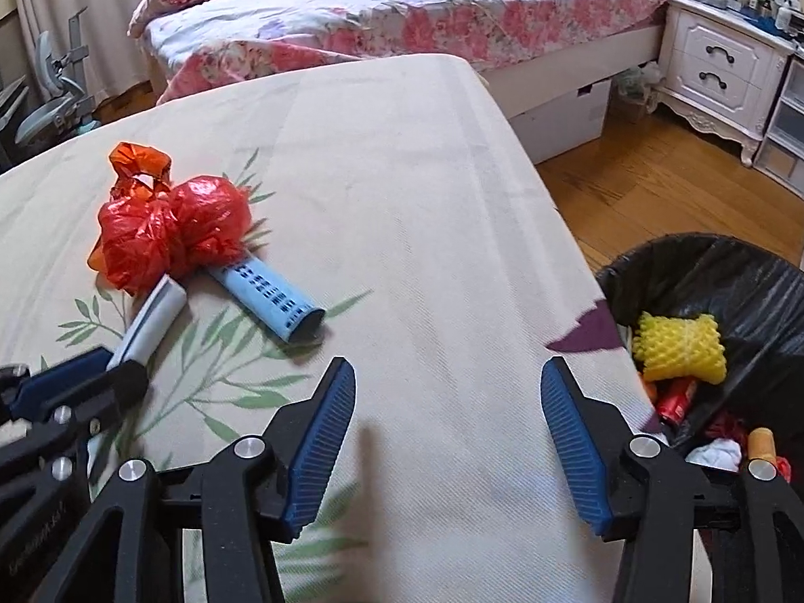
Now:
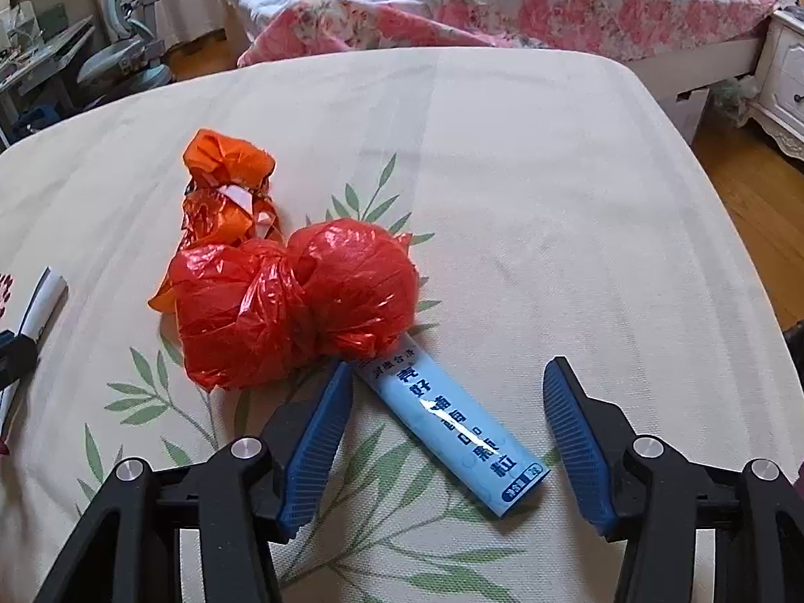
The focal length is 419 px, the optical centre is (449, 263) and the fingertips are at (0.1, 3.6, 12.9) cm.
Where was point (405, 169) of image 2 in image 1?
[264, 156]
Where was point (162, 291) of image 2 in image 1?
[95, 250]
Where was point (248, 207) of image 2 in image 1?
[150, 184]
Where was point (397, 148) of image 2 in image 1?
[261, 143]
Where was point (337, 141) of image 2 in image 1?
[220, 145]
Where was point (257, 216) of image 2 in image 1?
[157, 192]
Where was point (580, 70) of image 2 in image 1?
[415, 68]
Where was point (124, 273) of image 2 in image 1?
[72, 254]
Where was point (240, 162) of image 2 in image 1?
[146, 159]
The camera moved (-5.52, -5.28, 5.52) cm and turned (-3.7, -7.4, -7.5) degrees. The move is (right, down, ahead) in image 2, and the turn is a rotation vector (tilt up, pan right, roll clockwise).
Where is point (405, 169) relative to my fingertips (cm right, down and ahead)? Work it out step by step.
Match in image 1: (264, 156)
Lens distortion: too large to triangulate
Estimated depth ≈ 19.6 cm
Right of the camera = (x - centre x) × depth / focal length = (405 - 449) × 19.6 / 419 = -2.1 cm
Down from the camera = (y - centre y) × depth / focal length = (169 - 263) × 19.6 / 419 = -4.4 cm
From the fingertips = (right, down, depth) - fingertips = (-2.1, -4.4, 19.6) - (0.1, 3.6, 12.9) = (-2.2, -8.0, 6.7) cm
Would the fingertips close on that exact spot? no
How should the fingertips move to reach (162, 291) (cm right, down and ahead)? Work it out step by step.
Match in image 1: (95, 250)
Lens distortion: too large to triangulate
Estimated depth ≈ 13.5 cm
Right of the camera ≈ -11.2 cm
Down from the camera ≈ 1.1 cm
From the fingertips = (right, down, depth) - fingertips = (-11.2, 1.1, 13.5) - (0.1, 3.6, 12.9) = (-11.3, -2.5, 0.6) cm
Would the fingertips close on that exact spot? no
